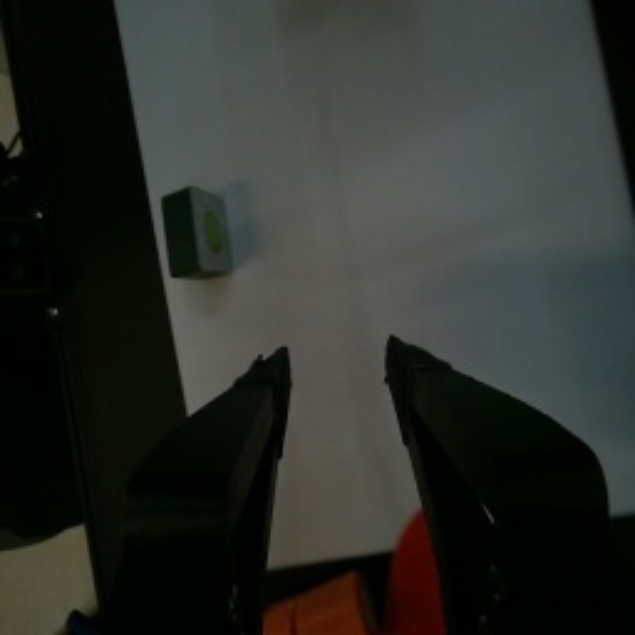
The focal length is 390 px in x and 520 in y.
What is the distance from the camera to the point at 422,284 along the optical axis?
220mm

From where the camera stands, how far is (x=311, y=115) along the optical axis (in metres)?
0.236

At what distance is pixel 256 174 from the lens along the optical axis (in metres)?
0.247

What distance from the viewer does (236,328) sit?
25.4cm

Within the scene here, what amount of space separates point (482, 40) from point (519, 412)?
182 mm

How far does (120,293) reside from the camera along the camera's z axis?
0.918 ft

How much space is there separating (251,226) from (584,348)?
0.195 metres

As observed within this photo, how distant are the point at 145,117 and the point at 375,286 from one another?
186mm

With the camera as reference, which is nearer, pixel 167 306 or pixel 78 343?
pixel 167 306

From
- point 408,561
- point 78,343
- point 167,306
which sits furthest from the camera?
point 78,343

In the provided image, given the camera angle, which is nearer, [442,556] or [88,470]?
[442,556]

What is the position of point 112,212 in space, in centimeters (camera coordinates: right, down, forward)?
(-15.1, -5.8, 28.0)

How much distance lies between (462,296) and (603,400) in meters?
0.079

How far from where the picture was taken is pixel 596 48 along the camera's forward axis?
0.635 feet

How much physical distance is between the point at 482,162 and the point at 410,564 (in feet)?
0.574

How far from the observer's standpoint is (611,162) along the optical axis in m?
0.192

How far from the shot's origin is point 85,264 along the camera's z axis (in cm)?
28.8

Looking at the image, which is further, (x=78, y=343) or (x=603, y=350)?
(x=78, y=343)

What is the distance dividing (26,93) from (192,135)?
0.510 ft

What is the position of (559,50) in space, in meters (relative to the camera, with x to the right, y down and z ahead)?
(0.123, -0.104, 0.198)

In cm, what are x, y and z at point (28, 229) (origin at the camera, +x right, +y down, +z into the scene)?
(-22.1, -5.1, 29.1)

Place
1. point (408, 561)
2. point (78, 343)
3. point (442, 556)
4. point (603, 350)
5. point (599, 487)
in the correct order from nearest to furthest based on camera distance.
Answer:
point (599, 487) < point (442, 556) < point (603, 350) < point (408, 561) < point (78, 343)

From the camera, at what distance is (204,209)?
0.230 metres
